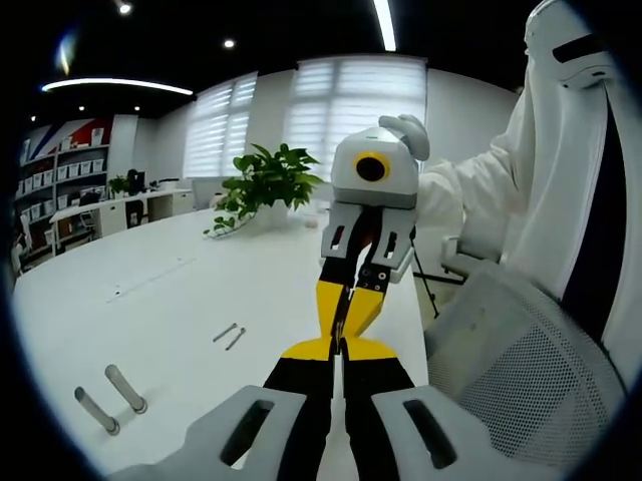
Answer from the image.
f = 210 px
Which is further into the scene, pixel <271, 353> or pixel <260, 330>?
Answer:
pixel <260, 330>
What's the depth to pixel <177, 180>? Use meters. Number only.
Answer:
2.750
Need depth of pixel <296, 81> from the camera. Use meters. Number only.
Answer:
2.186
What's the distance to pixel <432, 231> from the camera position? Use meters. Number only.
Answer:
2.214
